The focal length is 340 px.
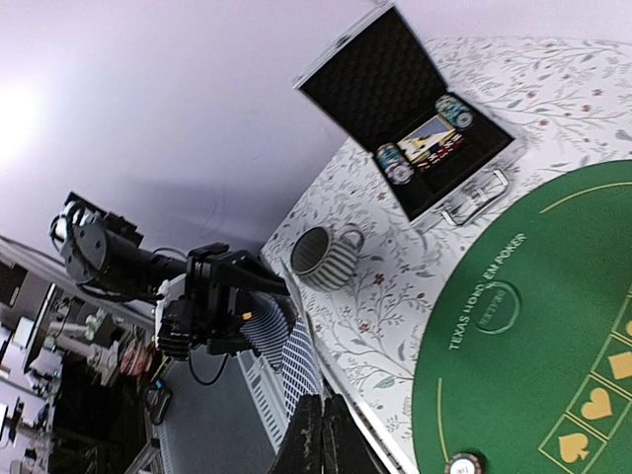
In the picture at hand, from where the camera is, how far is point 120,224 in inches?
13.61

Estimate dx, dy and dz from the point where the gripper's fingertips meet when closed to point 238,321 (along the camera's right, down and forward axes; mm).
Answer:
(-82, 36, 238)

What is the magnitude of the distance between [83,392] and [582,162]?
14.276 feet

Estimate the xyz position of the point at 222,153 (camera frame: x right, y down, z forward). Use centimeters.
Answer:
(-21.6, -18.6, 73.3)

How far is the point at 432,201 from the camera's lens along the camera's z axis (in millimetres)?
449

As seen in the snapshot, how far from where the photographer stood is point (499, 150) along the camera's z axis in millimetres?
406

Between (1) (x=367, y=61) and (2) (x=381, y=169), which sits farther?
(2) (x=381, y=169)

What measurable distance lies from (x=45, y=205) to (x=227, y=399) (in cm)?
58.6

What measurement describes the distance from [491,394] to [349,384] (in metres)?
0.201

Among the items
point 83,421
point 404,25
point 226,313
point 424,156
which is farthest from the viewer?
point 83,421

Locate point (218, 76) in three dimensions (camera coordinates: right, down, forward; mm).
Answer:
(-215, -344, 655)

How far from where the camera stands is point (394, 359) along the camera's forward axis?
0.407 meters

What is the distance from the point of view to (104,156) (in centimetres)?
61.8

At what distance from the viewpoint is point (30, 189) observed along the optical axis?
558mm

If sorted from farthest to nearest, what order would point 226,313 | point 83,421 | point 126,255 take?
1. point 83,421
2. point 226,313
3. point 126,255

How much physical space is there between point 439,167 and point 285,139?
15.95 inches

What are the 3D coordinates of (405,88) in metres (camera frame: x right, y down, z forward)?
(0.152, -0.254, 0.532)

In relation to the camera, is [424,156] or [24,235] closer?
[424,156]

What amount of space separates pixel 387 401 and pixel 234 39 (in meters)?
0.730

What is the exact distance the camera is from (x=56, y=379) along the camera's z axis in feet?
8.906

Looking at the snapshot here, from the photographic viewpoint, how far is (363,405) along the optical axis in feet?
1.315

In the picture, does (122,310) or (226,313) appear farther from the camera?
(122,310)

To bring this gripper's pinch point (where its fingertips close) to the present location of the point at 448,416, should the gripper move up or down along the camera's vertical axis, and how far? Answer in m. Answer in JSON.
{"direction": "down", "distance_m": 0.148}

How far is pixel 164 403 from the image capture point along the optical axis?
727 millimetres

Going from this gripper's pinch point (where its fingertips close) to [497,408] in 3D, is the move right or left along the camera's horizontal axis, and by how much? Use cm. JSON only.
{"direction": "right", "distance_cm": 18.5}

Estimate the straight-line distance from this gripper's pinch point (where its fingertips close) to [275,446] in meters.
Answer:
0.461

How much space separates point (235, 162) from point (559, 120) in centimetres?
65.7
